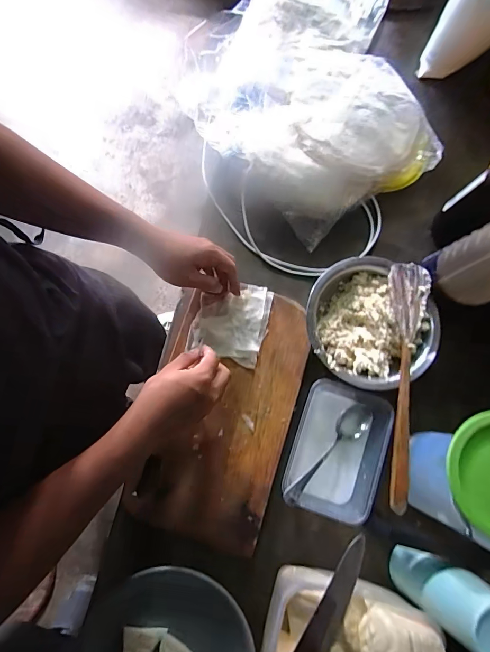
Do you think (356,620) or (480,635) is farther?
(356,620)

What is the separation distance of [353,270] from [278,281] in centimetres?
11.4

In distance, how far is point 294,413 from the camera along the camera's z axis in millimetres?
533

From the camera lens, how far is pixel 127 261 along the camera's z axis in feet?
4.364

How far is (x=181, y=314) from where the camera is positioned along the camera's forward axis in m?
0.548

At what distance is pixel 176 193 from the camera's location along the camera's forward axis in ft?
5.161

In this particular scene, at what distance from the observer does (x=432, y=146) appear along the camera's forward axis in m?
0.621

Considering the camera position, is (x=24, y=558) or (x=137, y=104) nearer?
(x=24, y=558)

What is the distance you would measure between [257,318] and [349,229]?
0.218 m

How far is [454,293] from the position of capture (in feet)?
1.722

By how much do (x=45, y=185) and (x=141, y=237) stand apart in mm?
121

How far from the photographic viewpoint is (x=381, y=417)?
513mm

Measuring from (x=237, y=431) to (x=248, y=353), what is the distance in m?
0.113

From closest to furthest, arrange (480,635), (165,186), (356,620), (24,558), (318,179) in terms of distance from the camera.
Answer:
1. (24,558)
2. (480,635)
3. (356,620)
4. (318,179)
5. (165,186)

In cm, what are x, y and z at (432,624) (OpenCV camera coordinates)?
(21.0, 33.8, 42.4)

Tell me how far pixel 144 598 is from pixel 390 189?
70.2 centimetres

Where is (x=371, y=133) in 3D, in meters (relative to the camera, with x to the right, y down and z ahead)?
(0.200, -0.310, 0.606)

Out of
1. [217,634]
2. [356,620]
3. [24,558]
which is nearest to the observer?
[24,558]

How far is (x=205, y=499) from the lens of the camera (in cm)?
48.6

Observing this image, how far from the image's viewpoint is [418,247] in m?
0.623

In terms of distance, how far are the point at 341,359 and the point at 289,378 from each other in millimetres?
81

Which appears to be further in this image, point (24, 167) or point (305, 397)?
point (305, 397)

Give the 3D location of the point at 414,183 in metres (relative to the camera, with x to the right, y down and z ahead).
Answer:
(0.273, -0.233, 0.620)
